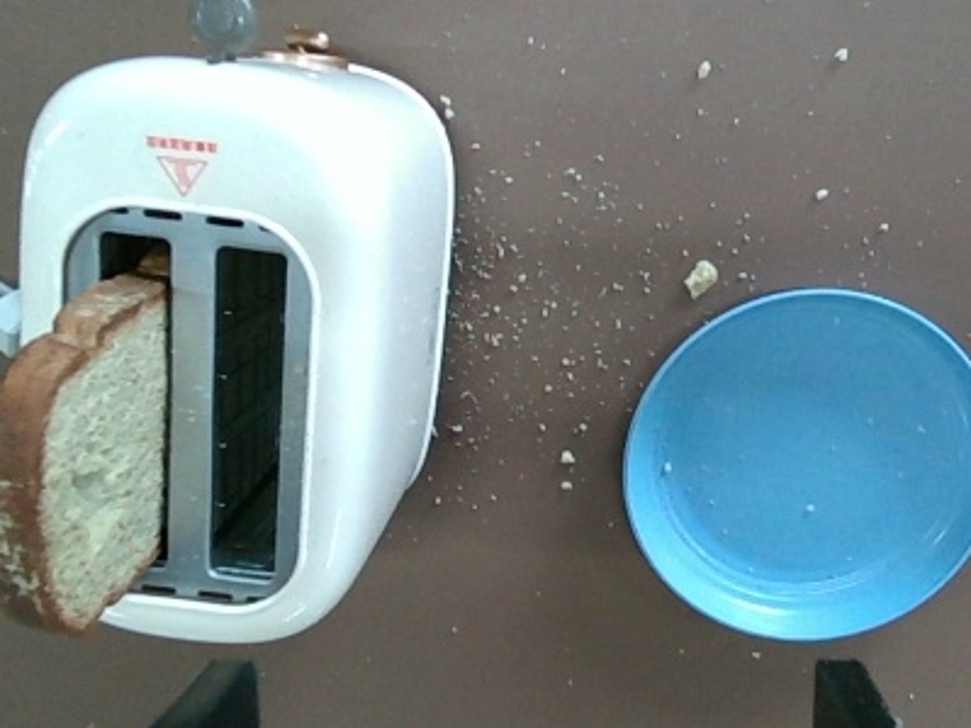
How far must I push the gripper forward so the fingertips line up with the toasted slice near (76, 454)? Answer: The gripper's remaining advance to be level with the toasted slice near (76, 454) is 125 millimetres.
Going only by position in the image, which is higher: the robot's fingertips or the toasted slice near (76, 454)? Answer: In the image, the toasted slice near (76, 454) appears higher than the robot's fingertips.
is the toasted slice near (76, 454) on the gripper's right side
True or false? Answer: False
